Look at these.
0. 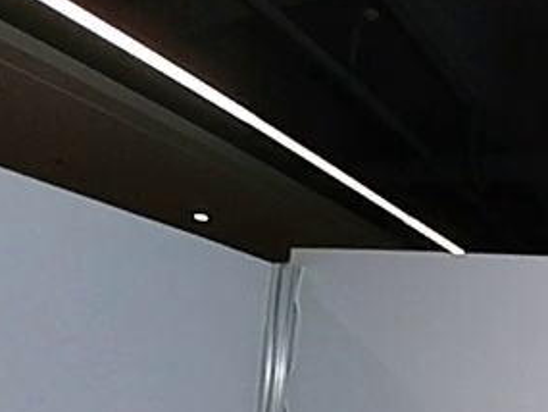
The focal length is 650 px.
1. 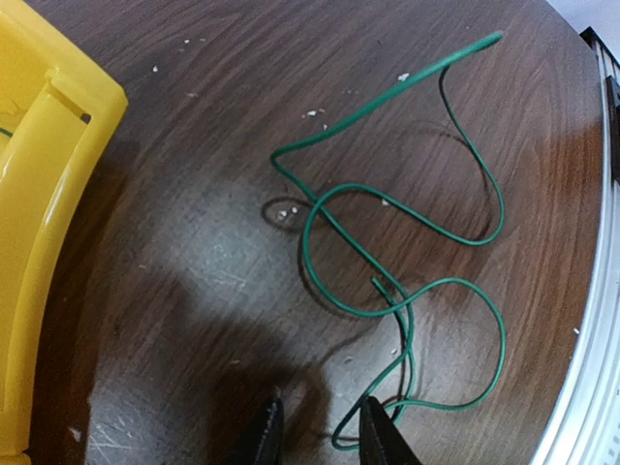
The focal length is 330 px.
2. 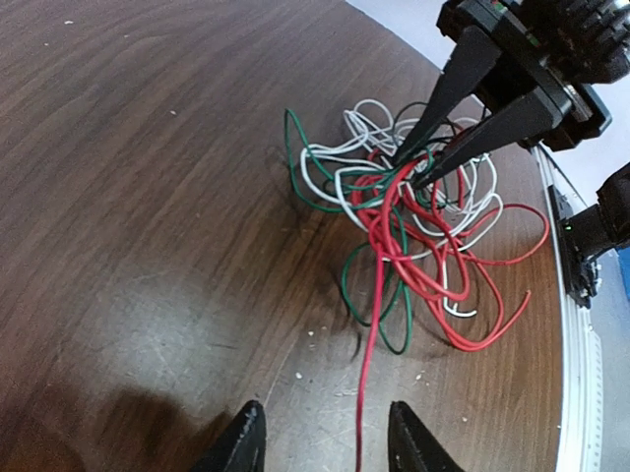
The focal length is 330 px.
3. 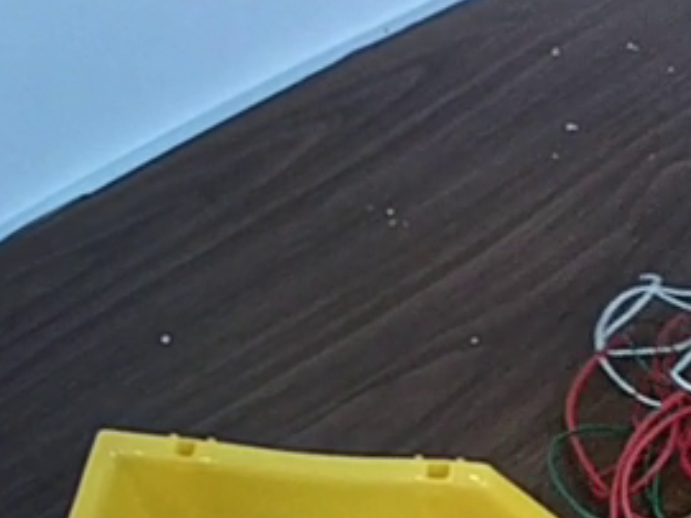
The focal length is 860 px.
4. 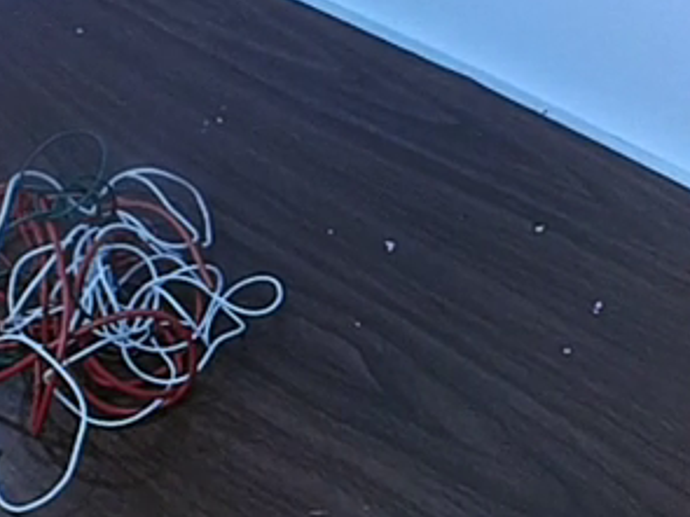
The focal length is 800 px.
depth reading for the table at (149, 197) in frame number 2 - 0.5 feet
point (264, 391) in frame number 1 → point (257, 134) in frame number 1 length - 0.3 feet
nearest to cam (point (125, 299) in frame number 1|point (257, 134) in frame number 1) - Point (125, 299) in frame number 1
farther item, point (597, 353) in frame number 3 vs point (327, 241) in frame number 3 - Point (327, 241) in frame number 3
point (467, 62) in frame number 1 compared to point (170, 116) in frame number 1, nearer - Point (170, 116) in frame number 1
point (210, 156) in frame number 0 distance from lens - 10.2 feet
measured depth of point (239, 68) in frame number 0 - 9.5 feet
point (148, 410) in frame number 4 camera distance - 1.1 feet
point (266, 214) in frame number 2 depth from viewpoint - 0.6 feet
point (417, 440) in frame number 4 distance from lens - 1.1 feet
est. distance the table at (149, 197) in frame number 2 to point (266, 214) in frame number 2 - 0.2 feet
